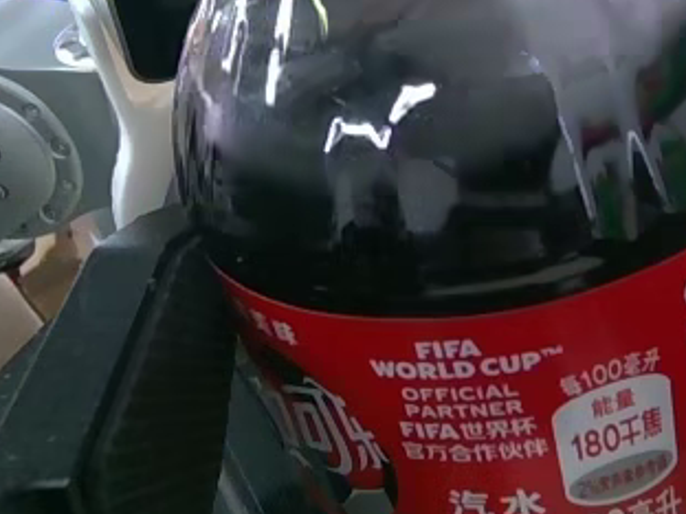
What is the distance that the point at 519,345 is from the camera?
0.210ft

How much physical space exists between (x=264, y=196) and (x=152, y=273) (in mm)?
12

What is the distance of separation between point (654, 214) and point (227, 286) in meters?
0.037

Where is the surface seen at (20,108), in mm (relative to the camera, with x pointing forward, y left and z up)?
(218, 78, 37)

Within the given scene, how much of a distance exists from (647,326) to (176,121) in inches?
1.78

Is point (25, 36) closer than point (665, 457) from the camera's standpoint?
No

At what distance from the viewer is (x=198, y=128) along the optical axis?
0.075 m

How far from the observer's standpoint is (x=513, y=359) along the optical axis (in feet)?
0.212

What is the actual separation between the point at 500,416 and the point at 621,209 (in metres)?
0.019

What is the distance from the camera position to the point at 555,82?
0.199 feet

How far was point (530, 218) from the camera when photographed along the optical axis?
0.060 m

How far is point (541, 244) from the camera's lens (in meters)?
0.061

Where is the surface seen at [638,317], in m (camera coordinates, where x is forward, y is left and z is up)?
(0.063, -0.022, -0.004)

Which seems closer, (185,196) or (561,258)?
(561,258)

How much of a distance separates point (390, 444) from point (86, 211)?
0.598 feet

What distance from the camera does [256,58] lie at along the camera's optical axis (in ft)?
0.231

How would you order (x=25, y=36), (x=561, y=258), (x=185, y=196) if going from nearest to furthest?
1. (x=561, y=258)
2. (x=185, y=196)
3. (x=25, y=36)

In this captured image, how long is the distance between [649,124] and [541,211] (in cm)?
1.0

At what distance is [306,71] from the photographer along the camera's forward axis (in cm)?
6.8

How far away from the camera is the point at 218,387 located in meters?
0.079

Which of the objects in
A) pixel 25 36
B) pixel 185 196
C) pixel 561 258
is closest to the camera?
pixel 561 258

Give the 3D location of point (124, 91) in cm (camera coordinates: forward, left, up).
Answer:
(14.0, 3.4, 2.6)
